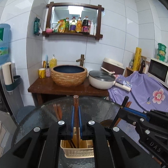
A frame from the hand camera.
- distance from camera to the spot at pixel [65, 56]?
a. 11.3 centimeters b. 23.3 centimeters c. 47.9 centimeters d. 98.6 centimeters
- d
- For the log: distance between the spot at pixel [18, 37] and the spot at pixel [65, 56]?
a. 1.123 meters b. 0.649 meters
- b
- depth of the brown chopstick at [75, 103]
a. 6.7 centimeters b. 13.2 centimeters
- b
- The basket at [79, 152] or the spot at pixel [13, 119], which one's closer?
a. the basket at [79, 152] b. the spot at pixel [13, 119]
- a
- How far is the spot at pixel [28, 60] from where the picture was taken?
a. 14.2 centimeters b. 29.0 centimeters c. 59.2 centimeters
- c
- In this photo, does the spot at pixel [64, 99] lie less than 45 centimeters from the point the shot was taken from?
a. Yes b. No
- b
